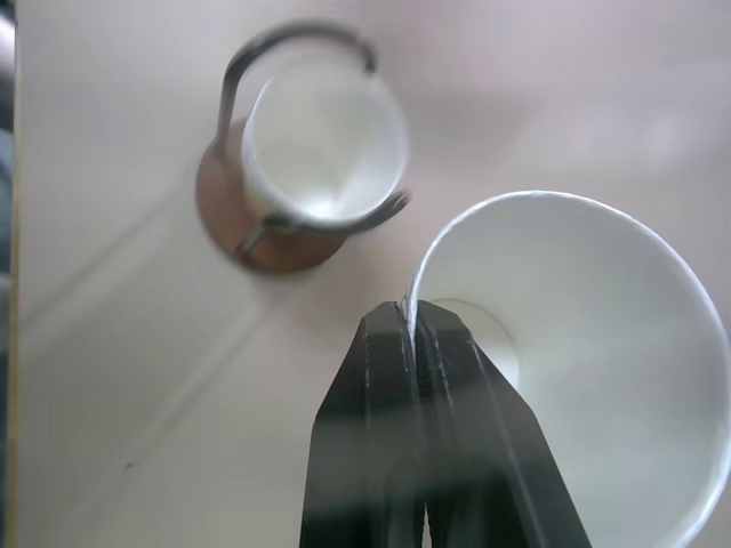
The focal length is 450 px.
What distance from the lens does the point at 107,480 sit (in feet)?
0.825

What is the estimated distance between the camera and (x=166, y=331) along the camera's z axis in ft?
0.877

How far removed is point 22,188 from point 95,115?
0.189 feet

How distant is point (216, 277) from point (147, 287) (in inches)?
1.55

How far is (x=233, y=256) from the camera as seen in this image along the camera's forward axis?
28.0cm

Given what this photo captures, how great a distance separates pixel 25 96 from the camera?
249 millimetres

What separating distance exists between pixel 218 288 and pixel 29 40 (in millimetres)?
174

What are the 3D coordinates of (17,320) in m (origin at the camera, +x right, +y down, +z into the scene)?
(-0.187, 0.026, 0.244)

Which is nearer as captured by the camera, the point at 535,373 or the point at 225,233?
the point at 535,373

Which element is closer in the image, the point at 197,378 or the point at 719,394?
the point at 719,394

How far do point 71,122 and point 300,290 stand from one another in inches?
6.51

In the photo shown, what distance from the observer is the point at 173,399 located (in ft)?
0.872

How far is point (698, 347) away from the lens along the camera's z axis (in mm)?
92

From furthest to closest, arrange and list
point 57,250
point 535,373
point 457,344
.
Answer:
point 57,250
point 535,373
point 457,344

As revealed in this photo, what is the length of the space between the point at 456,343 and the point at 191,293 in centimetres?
23.3

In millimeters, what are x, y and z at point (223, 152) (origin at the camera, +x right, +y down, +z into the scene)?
(-84, -75, 277)

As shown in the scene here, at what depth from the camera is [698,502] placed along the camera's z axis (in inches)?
3.19

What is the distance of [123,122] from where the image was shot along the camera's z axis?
266 mm

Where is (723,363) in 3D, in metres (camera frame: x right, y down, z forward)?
(0.072, 0.018, 0.088)

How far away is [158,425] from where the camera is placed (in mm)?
262

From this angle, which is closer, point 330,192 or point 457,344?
point 457,344

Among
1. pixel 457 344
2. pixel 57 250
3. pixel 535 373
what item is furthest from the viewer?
pixel 57 250

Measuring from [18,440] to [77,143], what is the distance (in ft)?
0.548
